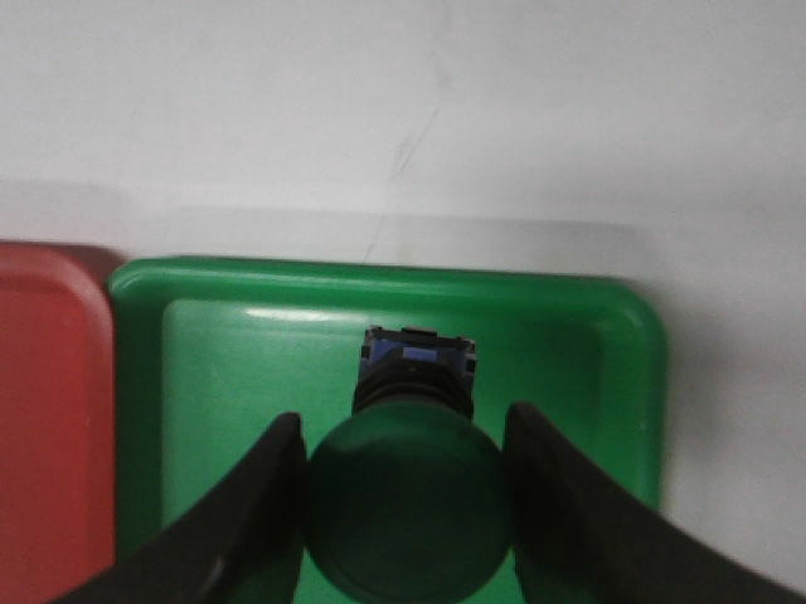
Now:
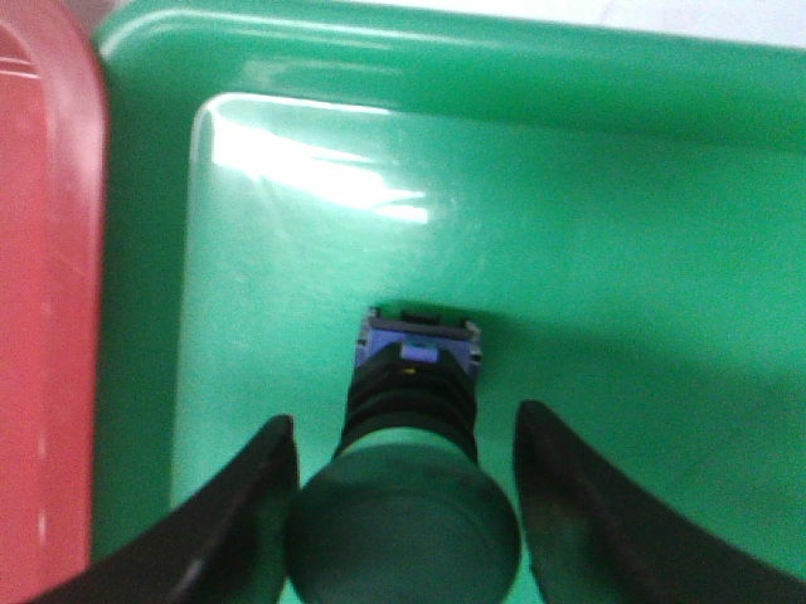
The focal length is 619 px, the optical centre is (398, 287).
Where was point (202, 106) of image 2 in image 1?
[169, 301]
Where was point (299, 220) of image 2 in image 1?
[226, 358]
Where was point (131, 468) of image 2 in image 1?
[134, 511]
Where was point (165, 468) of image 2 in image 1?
[155, 512]
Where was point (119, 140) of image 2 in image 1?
[124, 328]
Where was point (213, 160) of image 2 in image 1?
[176, 329]
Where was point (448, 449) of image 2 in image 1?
on the gripper
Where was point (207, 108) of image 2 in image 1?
[172, 302]
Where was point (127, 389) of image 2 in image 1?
[131, 463]
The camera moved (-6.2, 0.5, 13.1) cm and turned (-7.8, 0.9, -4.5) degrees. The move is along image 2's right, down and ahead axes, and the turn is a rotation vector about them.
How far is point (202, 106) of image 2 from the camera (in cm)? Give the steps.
Same point in image 1: (169, 301)
Lens distortion: small
Without the rotation = (169, 301) rotated by (7.8, -0.9, 4.5) degrees = (159, 198)
Disparity in y = 198 - 106 = 92 px
Pixels from centre = 198 - 287 = -89 px
Depth = (focal length * move down - pixels from centre * move ahead) / disparity = (619 * 0.5 - (-89) * 13.1) / 92 = (309.5 - (-1165.9)) / 92 = 1475.4 / 92 = 16.0 cm
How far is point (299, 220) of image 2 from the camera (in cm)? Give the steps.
Same point in image 1: (226, 358)
Lens distortion: small
Without the rotation = (226, 358) rotated by (7.8, -0.9, 4.5) degrees = (215, 260)
Disparity in x = 215 - 299 = -84 px
Pixels from centre = 215 - 398 = -183 px
Depth = (focal length * move right - pixels from centre * move ahead) / disparity = (619 * (-6.2) - (-183) * 13.1) / (-84) = (-3837.8 - (-2397.3)) / (-84) = -1440.5 / (-84) = 17.1 cm
